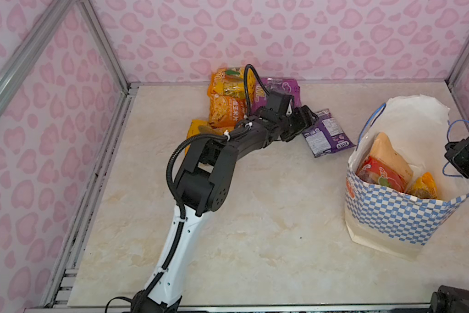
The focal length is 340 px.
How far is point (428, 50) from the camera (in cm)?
117.0
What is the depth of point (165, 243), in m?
0.651
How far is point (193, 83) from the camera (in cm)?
124.2
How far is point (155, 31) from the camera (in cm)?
109.7
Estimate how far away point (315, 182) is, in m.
0.986
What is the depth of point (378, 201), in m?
0.716
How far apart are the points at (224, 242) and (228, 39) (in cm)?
62.1
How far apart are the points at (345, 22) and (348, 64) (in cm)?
18.1
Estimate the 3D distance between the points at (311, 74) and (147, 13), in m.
0.582
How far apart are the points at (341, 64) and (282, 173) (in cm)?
46.3
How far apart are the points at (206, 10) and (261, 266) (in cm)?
73.9
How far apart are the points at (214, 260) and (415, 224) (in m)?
0.479
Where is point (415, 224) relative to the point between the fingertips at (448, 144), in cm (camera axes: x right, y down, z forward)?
-7.5, 16.7, -1.2
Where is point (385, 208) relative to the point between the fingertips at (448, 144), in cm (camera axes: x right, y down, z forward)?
-13.8, 13.3, -1.3
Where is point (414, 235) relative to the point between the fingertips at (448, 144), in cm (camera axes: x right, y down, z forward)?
-6.7, 19.8, 1.4
